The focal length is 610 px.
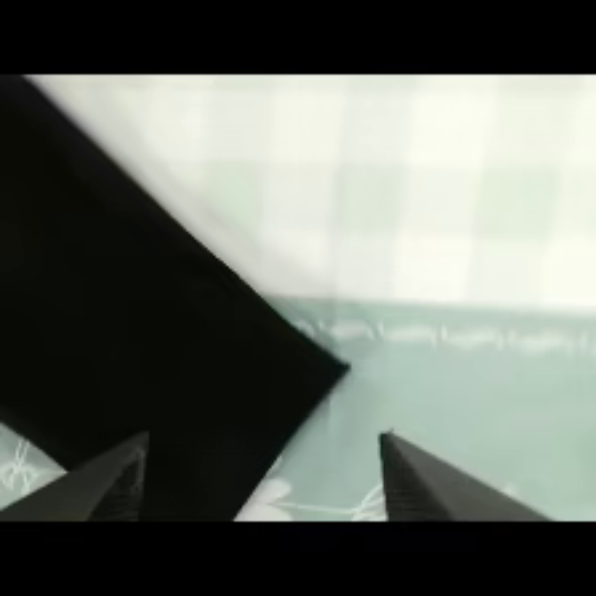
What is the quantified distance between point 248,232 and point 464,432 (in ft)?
0.569

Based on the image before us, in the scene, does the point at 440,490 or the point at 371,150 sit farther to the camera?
the point at 371,150

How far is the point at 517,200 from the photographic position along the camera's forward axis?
12.87 inches

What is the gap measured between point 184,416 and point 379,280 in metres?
0.144

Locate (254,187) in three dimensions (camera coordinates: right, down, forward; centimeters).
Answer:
(-0.3, -8.6, 36.4)

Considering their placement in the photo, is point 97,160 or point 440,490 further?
point 97,160

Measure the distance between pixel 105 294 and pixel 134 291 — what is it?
0.060ft

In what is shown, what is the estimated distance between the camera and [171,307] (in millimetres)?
372

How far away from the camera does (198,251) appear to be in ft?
1.213

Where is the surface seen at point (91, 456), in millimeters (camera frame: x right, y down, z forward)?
(-107, 80, 390)

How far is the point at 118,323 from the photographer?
0.375 m

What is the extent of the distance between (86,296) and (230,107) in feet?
0.469

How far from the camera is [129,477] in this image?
0.564 feet

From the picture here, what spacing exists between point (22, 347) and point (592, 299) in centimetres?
33.1

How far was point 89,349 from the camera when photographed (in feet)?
1.242

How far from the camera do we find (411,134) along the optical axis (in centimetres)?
33.6

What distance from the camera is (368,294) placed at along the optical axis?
0.357m

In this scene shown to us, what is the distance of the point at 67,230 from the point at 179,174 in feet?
0.250

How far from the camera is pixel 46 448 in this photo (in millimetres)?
397

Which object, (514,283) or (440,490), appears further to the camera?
(514,283)

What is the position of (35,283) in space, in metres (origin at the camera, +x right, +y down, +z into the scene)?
(-0.138, -0.030, 0.377)
